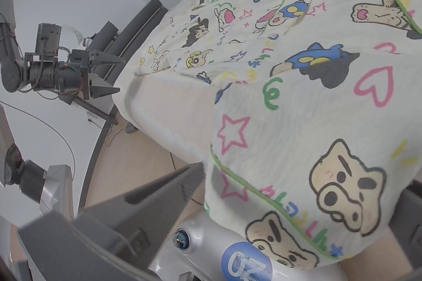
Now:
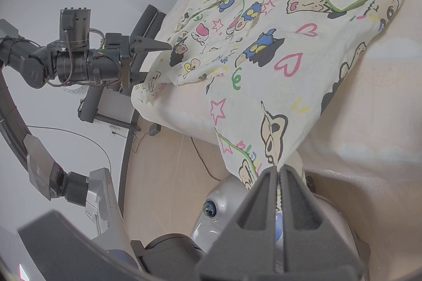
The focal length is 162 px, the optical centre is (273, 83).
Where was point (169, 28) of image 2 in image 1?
[169, 23]
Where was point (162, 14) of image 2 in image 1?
[165, 10]
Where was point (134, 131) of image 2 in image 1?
[110, 123]
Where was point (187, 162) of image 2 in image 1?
[160, 170]
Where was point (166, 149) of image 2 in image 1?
[140, 152]
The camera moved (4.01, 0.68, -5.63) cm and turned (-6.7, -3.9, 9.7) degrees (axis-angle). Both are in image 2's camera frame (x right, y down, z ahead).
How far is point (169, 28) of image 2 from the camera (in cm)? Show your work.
In image 1: (169, 23)
Lens distortion: too large to triangulate
Estimated depth ≈ 56.7 cm
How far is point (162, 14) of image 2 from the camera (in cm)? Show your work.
In image 1: (165, 10)
Lens distortion: too large to triangulate
Estimated depth ≈ 187.8 cm
